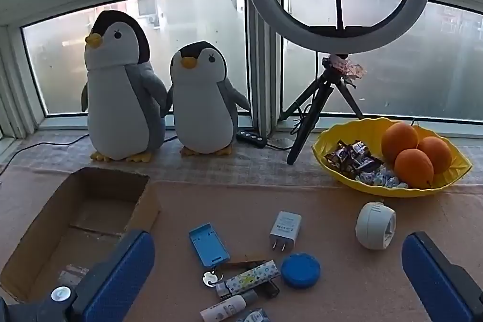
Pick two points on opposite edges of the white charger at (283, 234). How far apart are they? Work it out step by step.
Real size: about 5.5 cm
Opposite edges: (280, 249), (289, 212)
Apparent size = sqrt((289 - 280)^2 + (249 - 212)^2) = 38 px
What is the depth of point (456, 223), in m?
0.415
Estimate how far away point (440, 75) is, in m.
0.590
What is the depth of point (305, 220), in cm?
43.7
